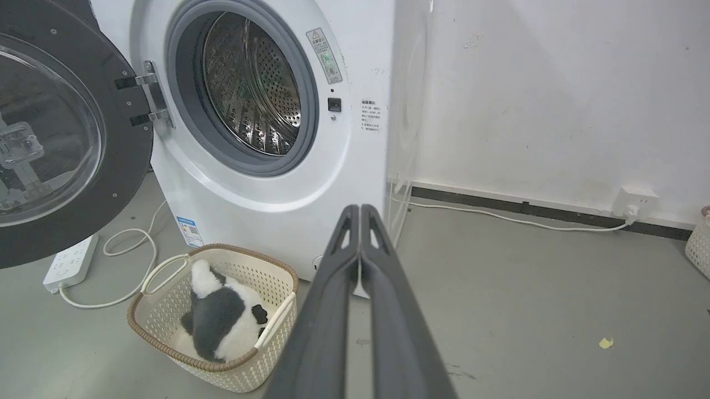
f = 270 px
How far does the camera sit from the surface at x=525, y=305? 663 millimetres
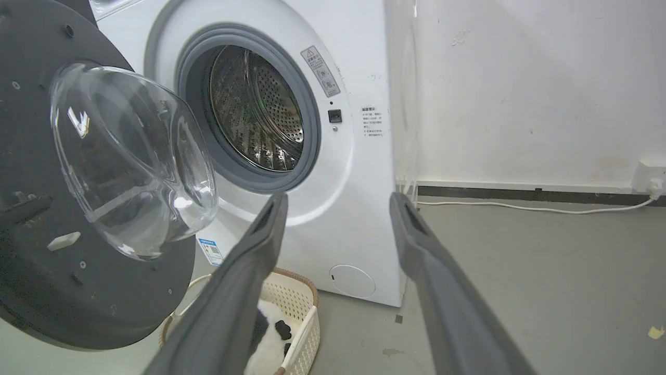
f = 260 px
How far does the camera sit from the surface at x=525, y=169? 832 millimetres
